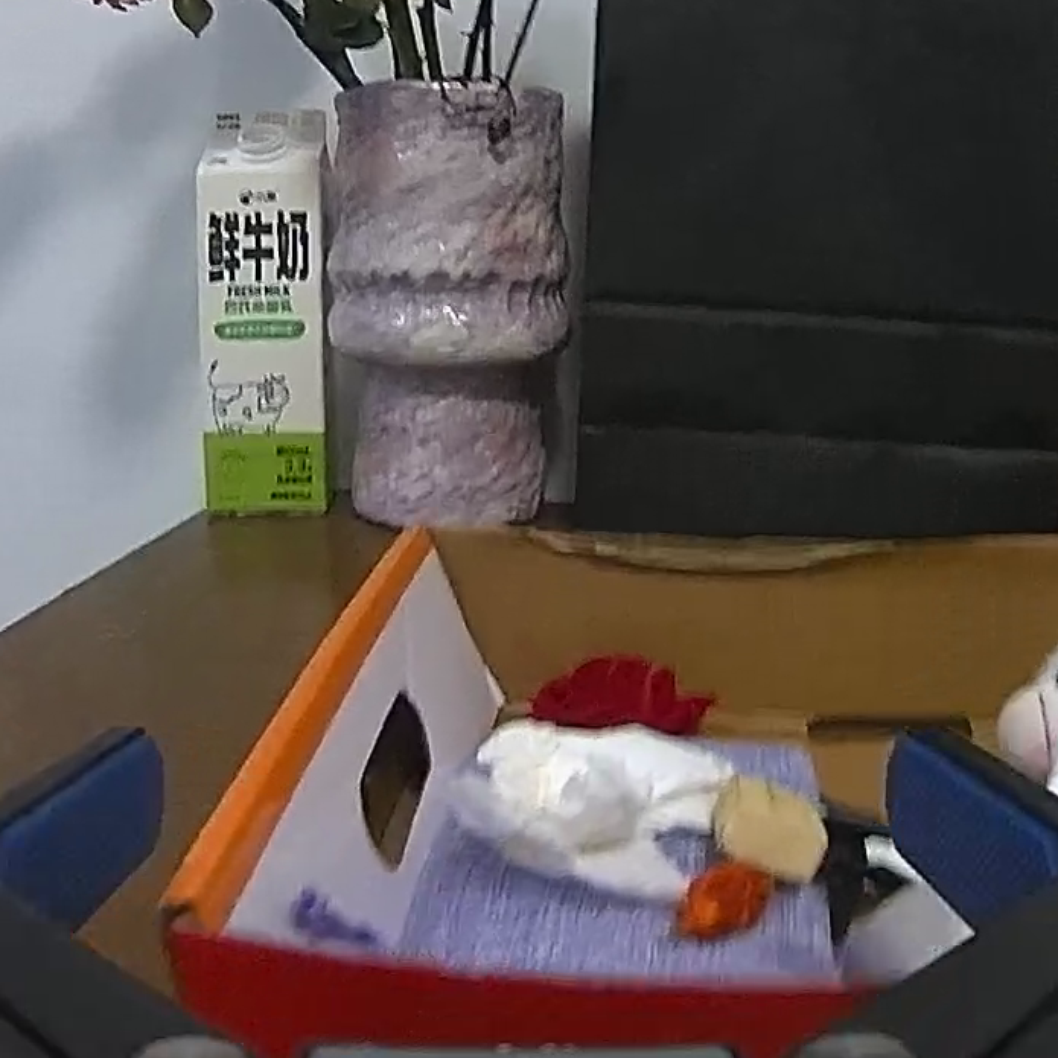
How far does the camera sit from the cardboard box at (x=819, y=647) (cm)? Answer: 37.2 centimetres
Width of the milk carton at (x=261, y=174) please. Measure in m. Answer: 0.071 metres
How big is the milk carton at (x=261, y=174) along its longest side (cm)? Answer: 23.2 centimetres
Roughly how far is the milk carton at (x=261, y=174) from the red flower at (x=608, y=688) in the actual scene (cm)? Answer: 40.1 centimetres
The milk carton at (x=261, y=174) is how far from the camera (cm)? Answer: 61.9 centimetres
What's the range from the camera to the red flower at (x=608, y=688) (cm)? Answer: 34.1 centimetres
